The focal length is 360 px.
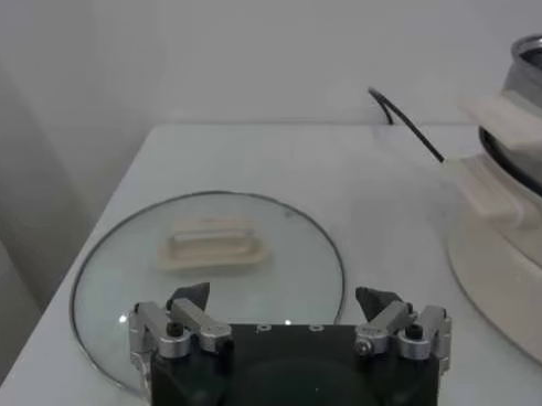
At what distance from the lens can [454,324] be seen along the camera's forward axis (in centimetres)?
34.9

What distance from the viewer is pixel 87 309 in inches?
13.52

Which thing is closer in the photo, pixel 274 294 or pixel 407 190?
pixel 274 294

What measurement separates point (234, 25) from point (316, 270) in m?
0.415

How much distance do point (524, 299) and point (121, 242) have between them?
40.2cm

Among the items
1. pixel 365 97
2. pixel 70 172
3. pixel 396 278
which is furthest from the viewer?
pixel 70 172

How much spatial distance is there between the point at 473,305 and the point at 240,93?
0.481 meters

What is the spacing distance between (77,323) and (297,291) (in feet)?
0.692

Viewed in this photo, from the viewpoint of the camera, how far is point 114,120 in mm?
661

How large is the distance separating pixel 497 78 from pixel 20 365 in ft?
2.598

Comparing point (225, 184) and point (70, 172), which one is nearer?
point (225, 184)

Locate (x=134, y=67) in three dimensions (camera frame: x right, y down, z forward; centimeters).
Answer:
(-23.2, -22.8, 60.9)

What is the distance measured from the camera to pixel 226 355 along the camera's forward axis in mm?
142

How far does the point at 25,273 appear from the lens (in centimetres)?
87.6

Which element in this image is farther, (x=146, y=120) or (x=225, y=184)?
(x=146, y=120)

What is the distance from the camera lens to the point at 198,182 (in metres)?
0.523

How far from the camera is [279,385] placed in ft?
0.406

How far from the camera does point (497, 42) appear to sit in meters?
0.606

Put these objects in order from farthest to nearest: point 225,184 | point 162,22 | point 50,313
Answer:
1. point 162,22
2. point 225,184
3. point 50,313

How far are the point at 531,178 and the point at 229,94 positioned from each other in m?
0.489

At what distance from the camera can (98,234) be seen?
42.7 cm

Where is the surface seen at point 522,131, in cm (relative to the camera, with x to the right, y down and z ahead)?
(16.6, -4.7, 24.1)

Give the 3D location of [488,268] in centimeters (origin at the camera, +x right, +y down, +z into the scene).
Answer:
(20.1, 6.1, 33.7)
